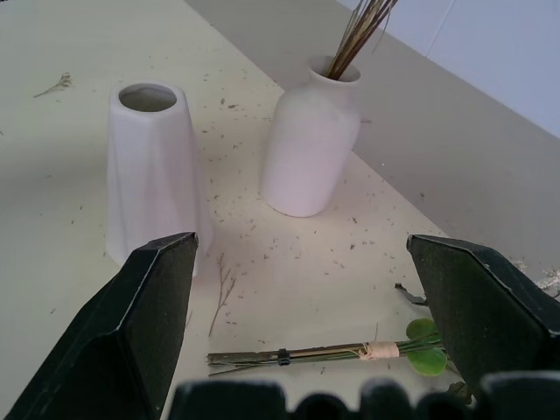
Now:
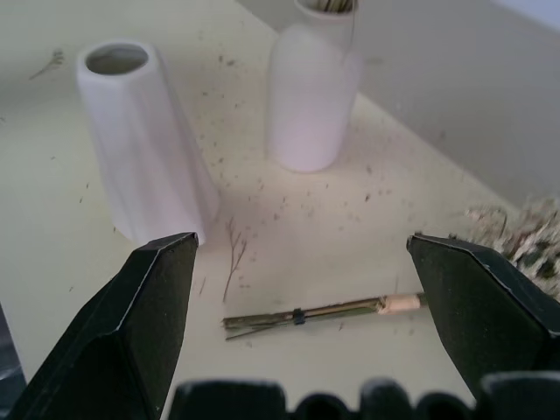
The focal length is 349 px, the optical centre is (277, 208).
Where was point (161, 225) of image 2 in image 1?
hidden
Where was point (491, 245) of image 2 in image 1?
hidden
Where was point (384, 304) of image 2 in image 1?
[366, 350]
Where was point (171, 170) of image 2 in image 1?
[179, 203]
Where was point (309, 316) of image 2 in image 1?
[294, 357]
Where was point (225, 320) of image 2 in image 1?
[210, 356]
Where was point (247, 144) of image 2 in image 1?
[242, 185]
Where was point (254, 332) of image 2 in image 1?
[237, 370]
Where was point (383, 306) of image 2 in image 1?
[365, 353]
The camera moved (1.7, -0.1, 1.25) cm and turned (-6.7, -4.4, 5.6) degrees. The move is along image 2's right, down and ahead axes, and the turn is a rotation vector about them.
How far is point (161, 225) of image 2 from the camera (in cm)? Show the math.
Same point in image 1: hidden, so can't triangulate
Depth: about 23.4 cm
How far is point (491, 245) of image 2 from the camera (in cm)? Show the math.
Same point in image 1: hidden, so can't triangulate
Depth: about 24.1 cm
